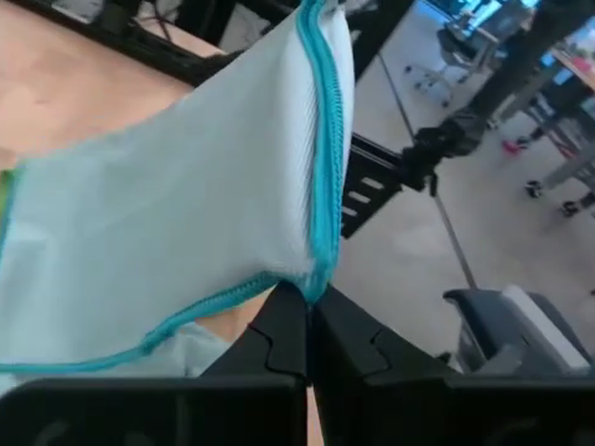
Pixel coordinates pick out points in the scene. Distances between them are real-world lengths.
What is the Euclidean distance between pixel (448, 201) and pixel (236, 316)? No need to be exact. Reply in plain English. Measured in 3D, the distance from pixel (448, 201) to pixel (236, 316) is 2.9 meters.
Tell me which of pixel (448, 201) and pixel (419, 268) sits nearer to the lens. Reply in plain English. The nearer to the camera, of pixel (448, 201) and pixel (419, 268), is pixel (419, 268).
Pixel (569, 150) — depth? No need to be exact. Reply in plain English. The image puts pixel (569, 150) at a depth of 4.3 meters.
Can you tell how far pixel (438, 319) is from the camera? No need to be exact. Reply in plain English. The estimated depth of pixel (438, 319) from the camera is 2.1 meters.
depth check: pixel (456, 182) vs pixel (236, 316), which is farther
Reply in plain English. Of the two, pixel (456, 182) and pixel (236, 316), the farther is pixel (456, 182).
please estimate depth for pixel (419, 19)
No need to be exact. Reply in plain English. Pixel (419, 19) appears at a camera distance of 4.8 meters.
